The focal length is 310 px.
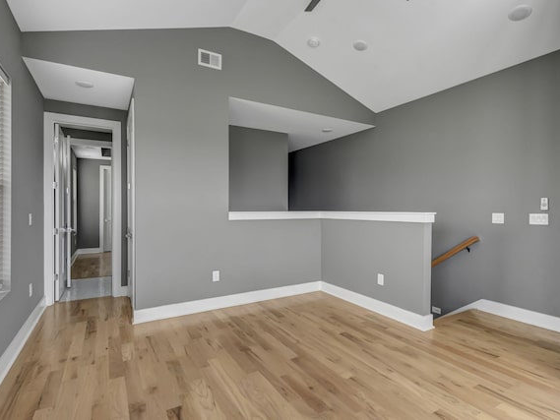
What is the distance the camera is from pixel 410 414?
5.94ft

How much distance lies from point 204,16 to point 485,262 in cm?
409

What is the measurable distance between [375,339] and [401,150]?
113 inches

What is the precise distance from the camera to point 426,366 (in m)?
2.37

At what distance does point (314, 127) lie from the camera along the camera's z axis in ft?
16.6

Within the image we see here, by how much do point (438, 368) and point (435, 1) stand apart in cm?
315

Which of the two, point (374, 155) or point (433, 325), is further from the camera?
point (374, 155)

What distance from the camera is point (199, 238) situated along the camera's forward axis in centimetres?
353

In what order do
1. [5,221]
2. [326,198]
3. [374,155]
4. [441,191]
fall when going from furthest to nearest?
[326,198] > [374,155] > [441,191] > [5,221]

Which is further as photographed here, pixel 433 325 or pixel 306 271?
pixel 306 271

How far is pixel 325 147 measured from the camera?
620 centimetres

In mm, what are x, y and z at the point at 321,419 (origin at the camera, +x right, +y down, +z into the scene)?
(232, 1176, 1766)

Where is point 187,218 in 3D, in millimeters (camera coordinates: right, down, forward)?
(-1016, 96, 3451)

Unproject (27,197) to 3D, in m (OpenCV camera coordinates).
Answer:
(-2.40, -0.12, 2.97)

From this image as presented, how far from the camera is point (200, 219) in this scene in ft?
11.6

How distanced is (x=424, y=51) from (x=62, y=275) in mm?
5225

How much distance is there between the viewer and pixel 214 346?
268 centimetres

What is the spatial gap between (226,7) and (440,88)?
108 inches

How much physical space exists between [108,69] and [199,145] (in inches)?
43.2

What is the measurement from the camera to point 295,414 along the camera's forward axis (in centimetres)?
180

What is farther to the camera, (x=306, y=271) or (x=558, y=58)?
(x=306, y=271)

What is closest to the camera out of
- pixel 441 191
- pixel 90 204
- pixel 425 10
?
pixel 425 10

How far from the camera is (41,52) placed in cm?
279
